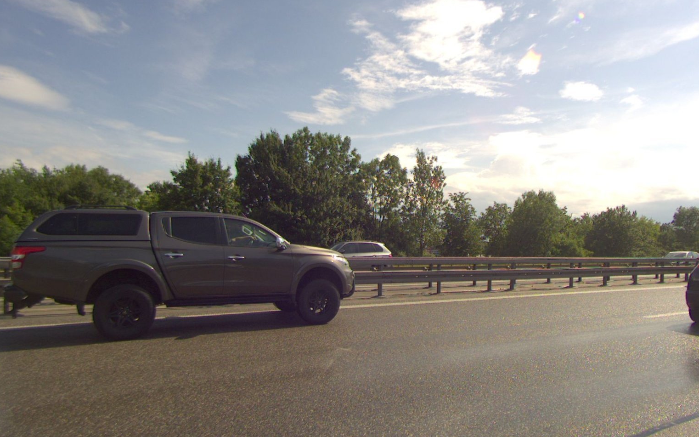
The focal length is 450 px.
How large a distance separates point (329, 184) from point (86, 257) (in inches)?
1294

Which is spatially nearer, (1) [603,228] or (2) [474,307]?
(2) [474,307]

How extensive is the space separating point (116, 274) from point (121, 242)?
44cm

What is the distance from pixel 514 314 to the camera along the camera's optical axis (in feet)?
28.4

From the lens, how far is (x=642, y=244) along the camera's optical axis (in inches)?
2371

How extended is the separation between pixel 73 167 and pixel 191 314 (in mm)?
65191

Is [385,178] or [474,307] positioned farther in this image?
[385,178]

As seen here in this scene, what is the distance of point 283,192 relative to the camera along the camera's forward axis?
124 feet

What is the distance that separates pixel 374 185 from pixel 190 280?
4230 centimetres

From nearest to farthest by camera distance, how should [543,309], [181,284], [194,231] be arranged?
1. [181,284]
2. [194,231]
3. [543,309]

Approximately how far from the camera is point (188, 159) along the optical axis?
35217mm

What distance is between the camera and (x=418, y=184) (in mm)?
45759

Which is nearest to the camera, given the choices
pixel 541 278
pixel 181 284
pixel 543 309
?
pixel 181 284

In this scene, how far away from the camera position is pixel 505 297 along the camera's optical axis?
11123mm

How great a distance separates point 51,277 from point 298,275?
3648 mm

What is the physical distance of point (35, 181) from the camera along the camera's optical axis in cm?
5171

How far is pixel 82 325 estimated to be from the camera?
7561 millimetres

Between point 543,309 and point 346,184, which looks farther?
point 346,184

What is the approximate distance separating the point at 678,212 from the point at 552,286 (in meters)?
73.6

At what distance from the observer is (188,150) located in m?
35.2

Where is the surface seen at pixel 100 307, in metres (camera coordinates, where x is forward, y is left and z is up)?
(6.52, 3.45, -1.20)

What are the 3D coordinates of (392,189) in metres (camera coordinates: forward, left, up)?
(46.86, -4.57, 2.94)

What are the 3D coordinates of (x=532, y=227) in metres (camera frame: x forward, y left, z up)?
(50.35, -20.99, -1.01)
